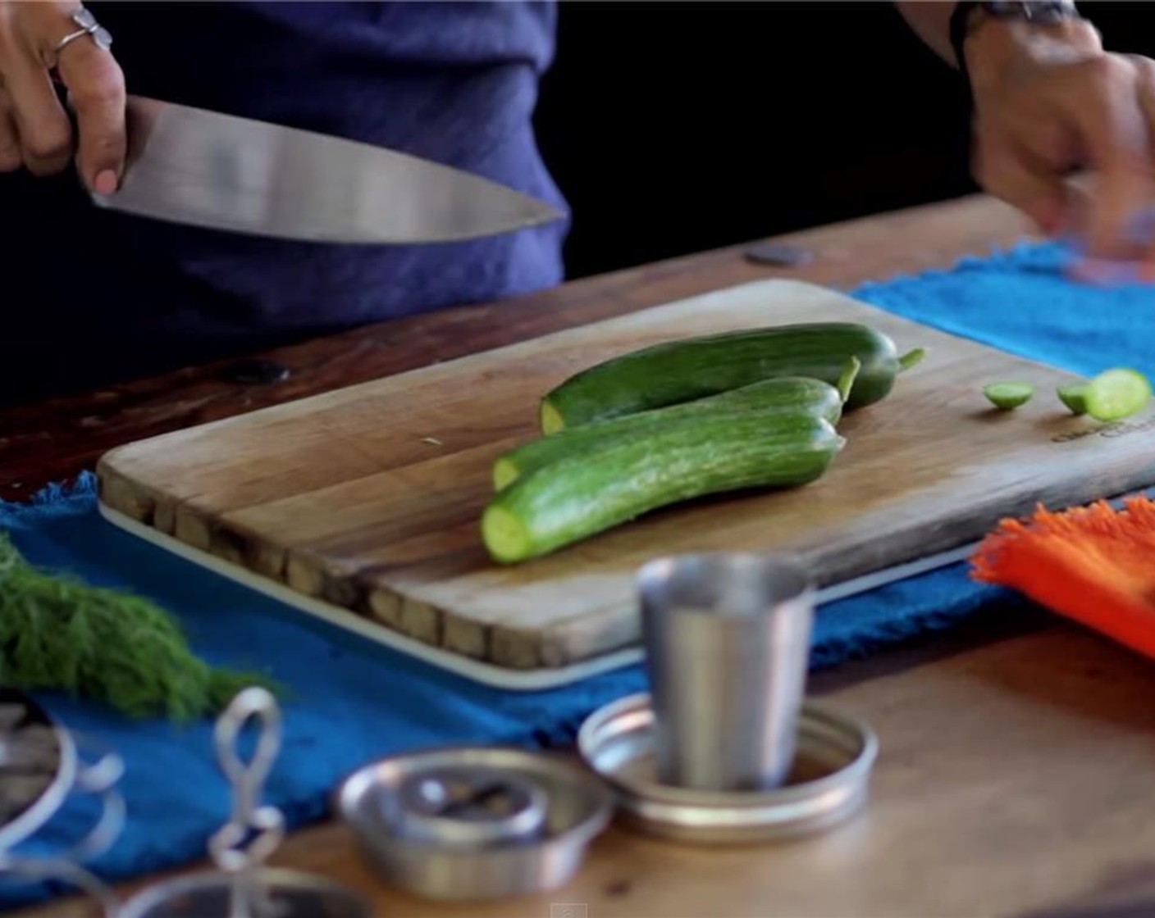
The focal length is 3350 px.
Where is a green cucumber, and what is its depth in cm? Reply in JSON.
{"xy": [728, 370], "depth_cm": 139.6}
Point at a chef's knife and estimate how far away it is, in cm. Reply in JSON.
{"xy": [302, 183], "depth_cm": 146.9}
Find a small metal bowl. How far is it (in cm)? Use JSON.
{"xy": [732, 812], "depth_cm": 109.4}
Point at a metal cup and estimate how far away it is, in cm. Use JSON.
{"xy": [725, 666], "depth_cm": 107.2}
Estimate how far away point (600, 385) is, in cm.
138.0
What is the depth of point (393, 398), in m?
1.453
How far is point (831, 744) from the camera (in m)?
1.137
